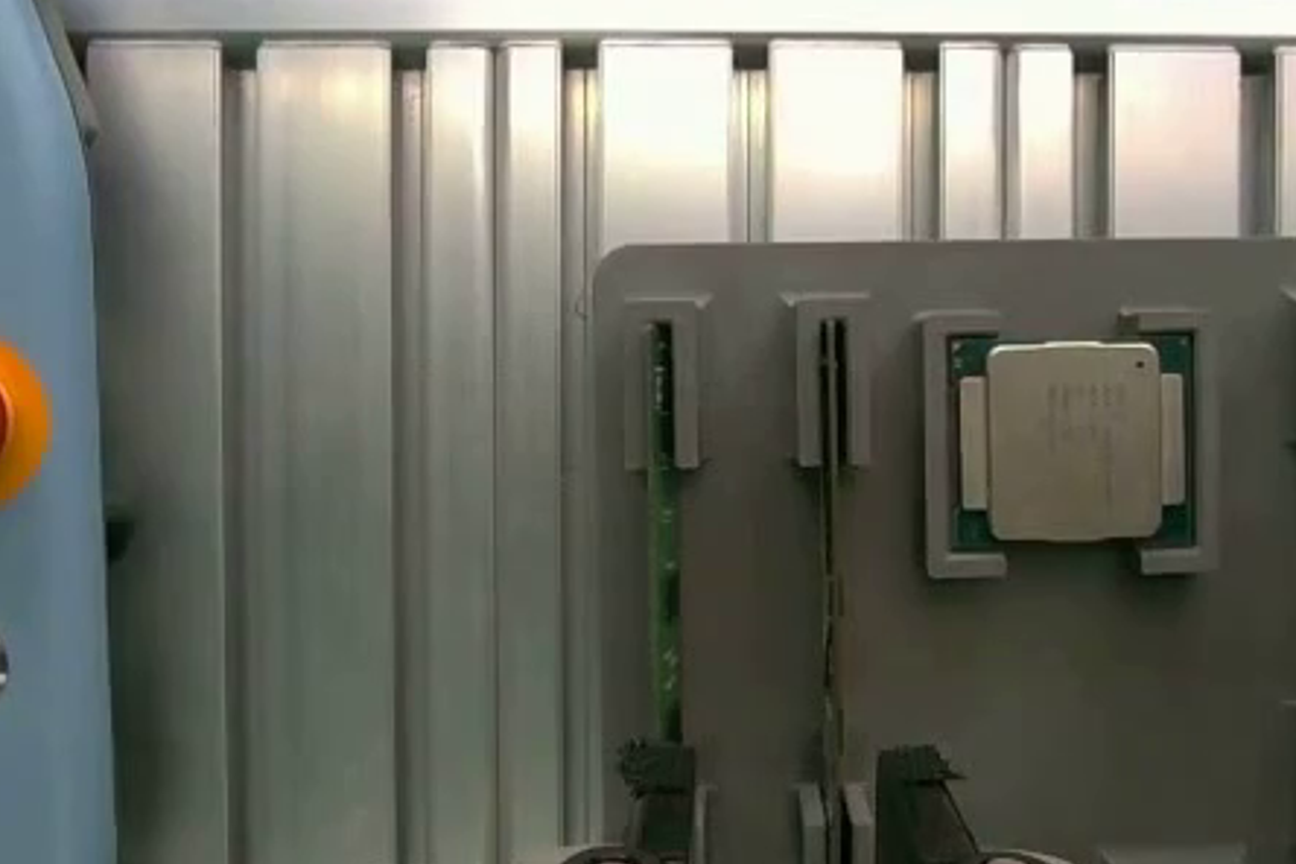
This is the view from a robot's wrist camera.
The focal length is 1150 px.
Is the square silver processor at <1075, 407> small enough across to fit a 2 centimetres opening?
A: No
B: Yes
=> A
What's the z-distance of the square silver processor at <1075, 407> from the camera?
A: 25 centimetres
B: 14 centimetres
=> A
